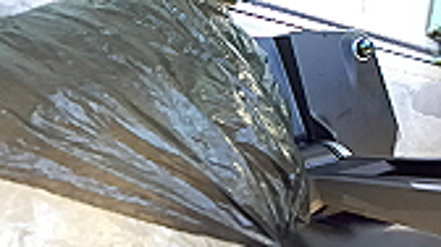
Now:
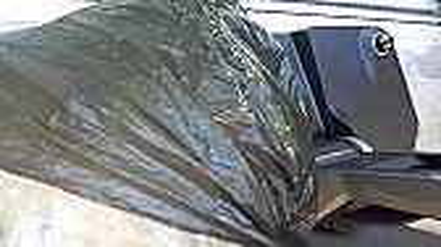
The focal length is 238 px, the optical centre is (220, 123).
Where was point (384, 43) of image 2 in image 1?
[365, 48]
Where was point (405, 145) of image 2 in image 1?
[384, 151]
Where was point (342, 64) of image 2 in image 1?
[324, 69]
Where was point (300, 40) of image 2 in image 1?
[283, 44]
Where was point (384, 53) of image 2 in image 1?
[365, 59]
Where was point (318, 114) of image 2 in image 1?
[300, 118]
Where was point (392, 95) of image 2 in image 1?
[373, 101]
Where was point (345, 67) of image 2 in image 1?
[326, 71]
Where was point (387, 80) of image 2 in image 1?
[368, 85]
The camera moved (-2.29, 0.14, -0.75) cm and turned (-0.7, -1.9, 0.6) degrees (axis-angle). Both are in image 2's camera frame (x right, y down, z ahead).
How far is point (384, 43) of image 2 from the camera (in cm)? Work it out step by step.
Match in image 1: (365, 48)
Lens distortion: small
Corrected for the turn = (365, 48) rotated by (0.7, 1.9, -0.6) degrees = (376, 42)
Disparity in x = 376 − 384 = -8 px, too small to triangulate
Depth by eye ≈ 53.4 cm
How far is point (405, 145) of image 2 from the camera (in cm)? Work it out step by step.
Match in image 1: (384, 151)
Lens distortion: small
Corrected for the turn = (384, 151) rotated by (0.7, 1.9, -0.6) degrees = (396, 147)
Disparity in x = 396 − 405 = -9 px, too small to triangulate
Depth by eye ≈ 52.1 cm
